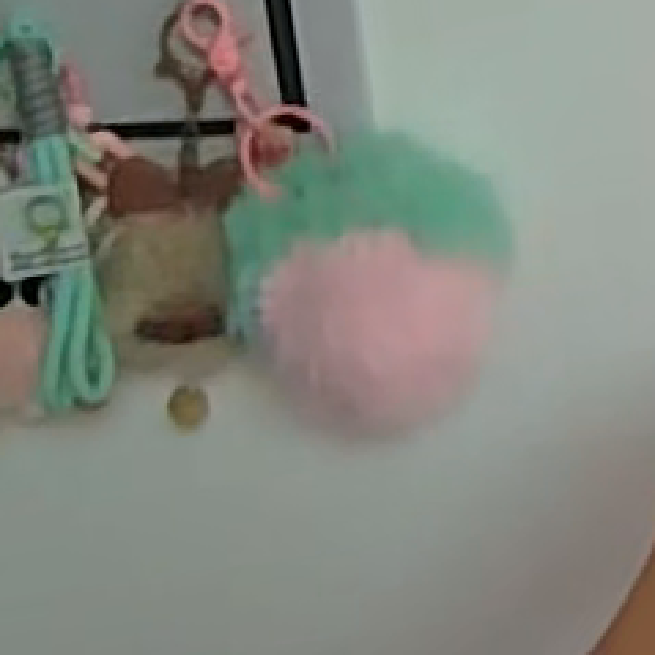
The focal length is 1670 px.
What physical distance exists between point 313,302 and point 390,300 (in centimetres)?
2.4

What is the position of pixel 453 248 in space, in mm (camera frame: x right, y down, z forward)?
(41, -26, 539)

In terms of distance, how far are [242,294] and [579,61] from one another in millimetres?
133

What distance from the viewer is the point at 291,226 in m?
0.52

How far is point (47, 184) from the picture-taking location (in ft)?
1.75

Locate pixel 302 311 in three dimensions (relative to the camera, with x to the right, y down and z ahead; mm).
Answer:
(-7, -5, 523)

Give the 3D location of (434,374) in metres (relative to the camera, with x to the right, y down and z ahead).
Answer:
(0.035, 0.015, 0.538)

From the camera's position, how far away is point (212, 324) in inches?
21.80

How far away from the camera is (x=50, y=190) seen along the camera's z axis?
535mm

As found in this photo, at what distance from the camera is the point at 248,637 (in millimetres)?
1163

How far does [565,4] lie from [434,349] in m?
0.12

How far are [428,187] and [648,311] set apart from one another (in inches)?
3.88

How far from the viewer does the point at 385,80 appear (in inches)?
21.13

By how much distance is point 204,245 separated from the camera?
53.8 cm

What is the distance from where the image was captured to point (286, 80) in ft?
1.75

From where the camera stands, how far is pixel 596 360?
0.58m
